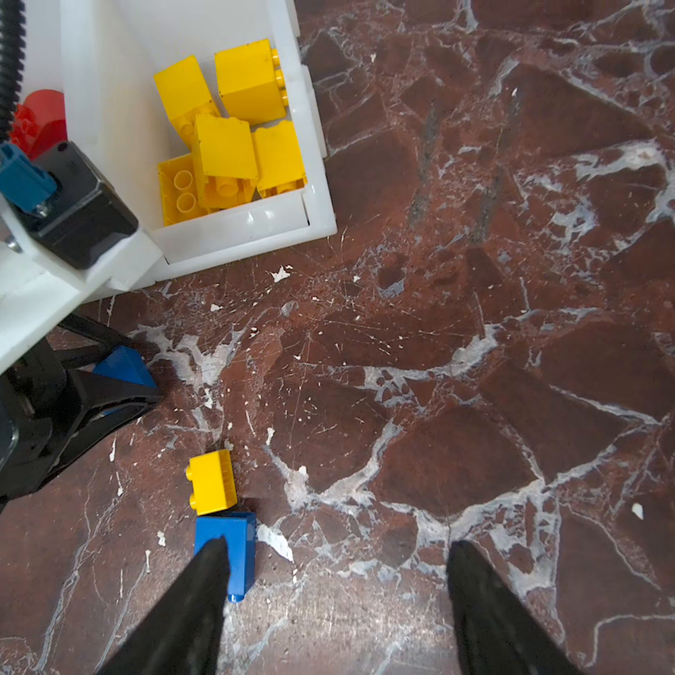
- Would the loose blue lego near (238, 538) survive a crop that discards everything to the left of the gripper?
- No
- If a printed copy of the photo were rotated by 180 degrees twice, where would the loose yellow lego near (212, 482) be, left or right?
- Left
- Which gripper side, right or left, should face away from the loose blue lego near (238, 538) for a sideways push, as the camera sees it?
- Right
